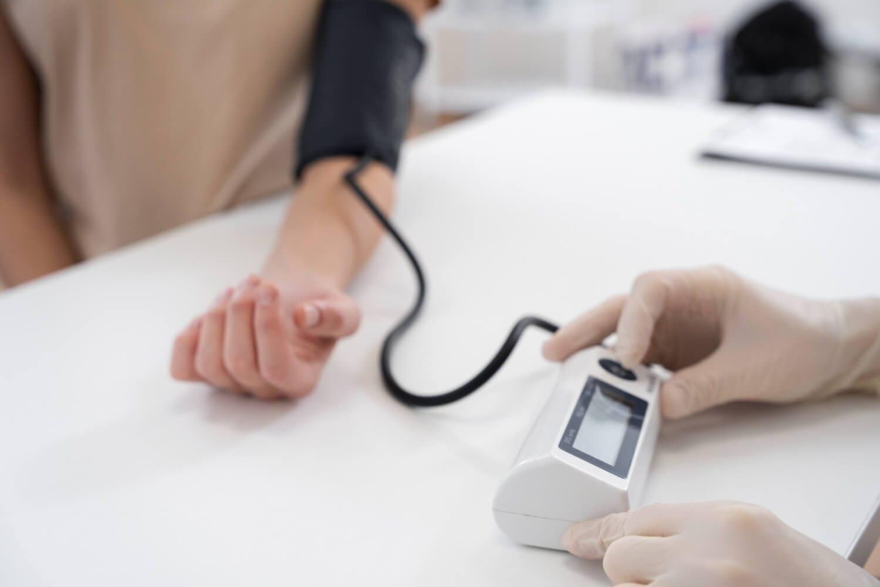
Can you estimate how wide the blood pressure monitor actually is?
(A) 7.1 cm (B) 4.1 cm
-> (A)
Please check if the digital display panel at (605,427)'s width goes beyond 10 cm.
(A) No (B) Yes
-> (A)
